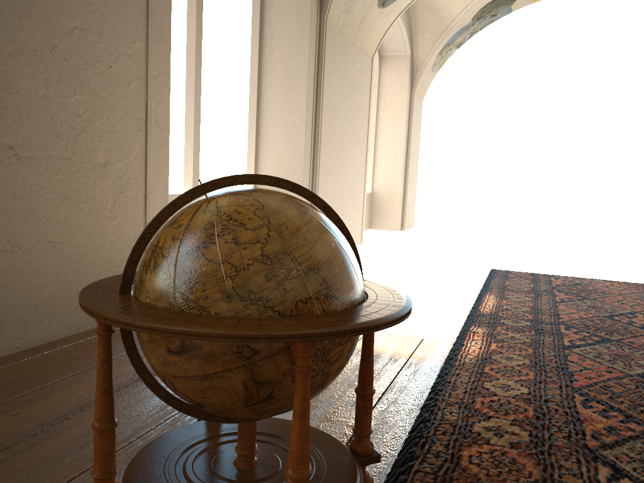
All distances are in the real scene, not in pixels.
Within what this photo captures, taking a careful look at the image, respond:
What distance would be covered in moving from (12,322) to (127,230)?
4.72ft

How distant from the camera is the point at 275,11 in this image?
949 cm

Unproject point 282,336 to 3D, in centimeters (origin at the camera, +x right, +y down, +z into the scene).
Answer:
(-12, 24, 164)

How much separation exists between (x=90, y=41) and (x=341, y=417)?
3708 millimetres

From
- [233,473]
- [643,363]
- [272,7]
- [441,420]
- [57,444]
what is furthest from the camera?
[272,7]

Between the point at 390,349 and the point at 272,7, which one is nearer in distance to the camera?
the point at 390,349

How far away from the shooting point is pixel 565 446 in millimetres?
3120

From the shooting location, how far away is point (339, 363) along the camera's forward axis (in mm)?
2043

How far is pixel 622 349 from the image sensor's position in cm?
514

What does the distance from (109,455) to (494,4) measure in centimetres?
1688

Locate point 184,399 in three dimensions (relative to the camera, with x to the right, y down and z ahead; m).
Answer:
(-0.51, 0.54, 2.05)

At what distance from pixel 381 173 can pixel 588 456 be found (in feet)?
47.8

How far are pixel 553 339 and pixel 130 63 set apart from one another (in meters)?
4.78

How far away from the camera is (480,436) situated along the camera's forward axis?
10.4 ft

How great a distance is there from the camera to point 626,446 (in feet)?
10.3

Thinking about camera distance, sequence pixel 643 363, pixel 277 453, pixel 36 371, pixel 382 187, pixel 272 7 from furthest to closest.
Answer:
pixel 382 187
pixel 272 7
pixel 643 363
pixel 36 371
pixel 277 453

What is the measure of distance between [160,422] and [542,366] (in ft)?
9.86

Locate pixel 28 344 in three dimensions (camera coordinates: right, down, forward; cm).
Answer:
(-231, 73, 440)

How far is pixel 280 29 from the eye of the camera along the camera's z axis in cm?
948

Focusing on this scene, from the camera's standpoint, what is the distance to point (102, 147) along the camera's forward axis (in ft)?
16.2

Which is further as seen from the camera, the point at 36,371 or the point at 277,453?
the point at 36,371

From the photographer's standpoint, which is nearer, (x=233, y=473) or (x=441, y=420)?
(x=233, y=473)

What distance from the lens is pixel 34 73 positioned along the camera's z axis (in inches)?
166
